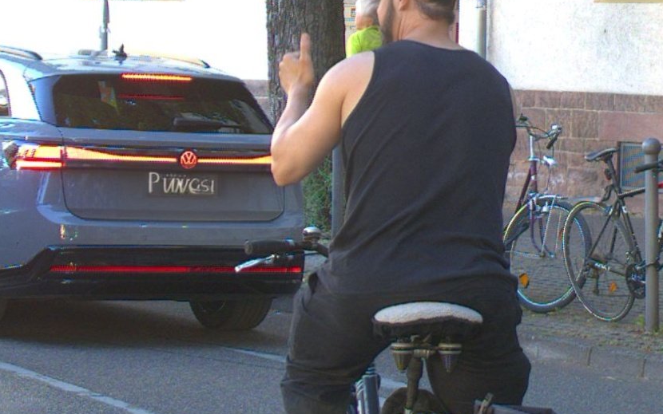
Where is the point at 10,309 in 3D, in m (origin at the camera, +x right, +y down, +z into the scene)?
(-1.66, 0.53, 14.26)

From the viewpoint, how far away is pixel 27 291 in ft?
45.5

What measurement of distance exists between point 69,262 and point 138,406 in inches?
83.5

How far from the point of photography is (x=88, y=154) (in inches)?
542

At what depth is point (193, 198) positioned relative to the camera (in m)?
14.0

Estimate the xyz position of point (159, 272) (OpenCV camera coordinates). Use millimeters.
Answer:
(-868, 325, 13847)

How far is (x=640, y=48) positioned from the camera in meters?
22.4

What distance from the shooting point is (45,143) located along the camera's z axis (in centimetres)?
1388

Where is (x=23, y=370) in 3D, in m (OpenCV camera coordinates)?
(-1.44, 0.76, 12.93)

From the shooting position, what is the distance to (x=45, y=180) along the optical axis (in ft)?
45.5

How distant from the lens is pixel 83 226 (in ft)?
45.1

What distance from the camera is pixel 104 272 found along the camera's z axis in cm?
1374

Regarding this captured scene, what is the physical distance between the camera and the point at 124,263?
13804 mm
